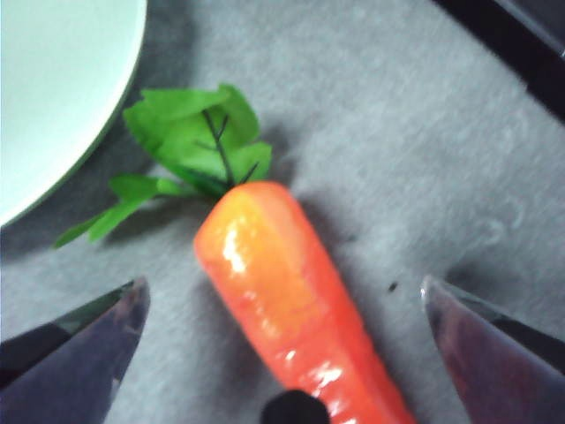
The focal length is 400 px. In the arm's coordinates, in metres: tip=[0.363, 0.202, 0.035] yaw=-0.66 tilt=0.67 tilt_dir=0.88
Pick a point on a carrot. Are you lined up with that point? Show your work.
Carrot: pixel (292, 301)
Where the gripper would land if lowered vertically: (289, 287)
Gap right in the picture ≈ 0.000 m
Gap up in the picture ≈ -0.005 m
Picture right, in the arm's axes = (cos(yaw), sin(yaw)) = (cos(-0.66), sin(-0.66)) = (0.790, -0.613)
Picture up, in the arm's axes = (-sin(yaw), cos(yaw)) = (0.613, 0.790)
Move = gap right * picture right + gap up * picture up = 0.000 * (0.790, -0.613) + (-0.005) * (0.613, 0.790) = (-0.003, -0.004) m
New position = tip + move = (0.363, 0.202) + (-0.003, -0.004) = (0.360, 0.198) m
Length of the move = sqrt((-0.003)^2 + (-0.004)^2) = 0.005 m
Lined up (within 0.02 m)? 0.005 < 0.02, so yes
